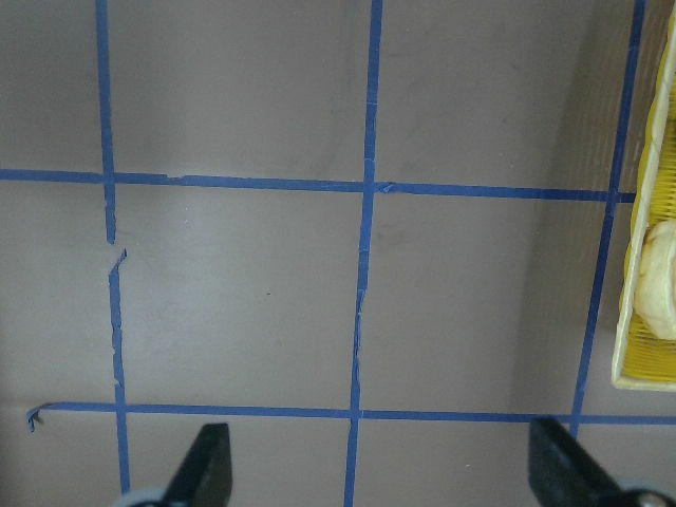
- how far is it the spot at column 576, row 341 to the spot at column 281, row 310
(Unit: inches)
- ~11.9 inches
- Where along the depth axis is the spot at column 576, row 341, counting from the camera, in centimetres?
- ~50.3 centimetres
